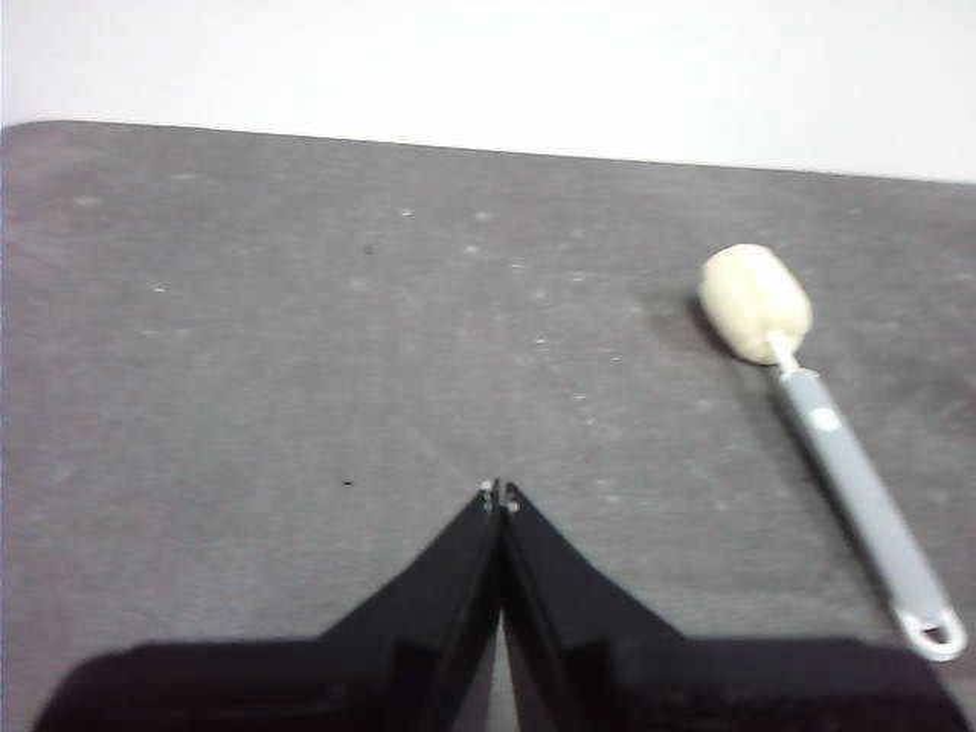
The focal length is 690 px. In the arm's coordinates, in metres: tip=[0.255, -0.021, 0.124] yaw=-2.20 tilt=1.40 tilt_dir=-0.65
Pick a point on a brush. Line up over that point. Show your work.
Brush: at (831, 443)
Where the gripper would land: below the image
Offset right in the image ≈ 0.171 m
Offset up in the image ≈ 0.169 m
Image right, in the arm's axes = (cos(yaw), sin(yaw)) = (cos(-2.20), sin(-2.20)) = (-0.589, -0.808)
Image up, in the arm's axes = (-sin(yaw), cos(yaw)) = (0.808, -0.589)
Move = offset right × image right + offset up × image up = 0.171 × (-0.589, -0.808) + 0.169 × (0.808, -0.589) = (0.036, -0.238) m
Target = tip + move = (0.255, -0.021) + (0.036, -0.238) = (0.291, -0.259) m
Distance to move = √(0.036² + (-0.238)²) = 0.241 m
Lined up before moving (within 0.02 m)? 0.241 ≥ 0.02, so no
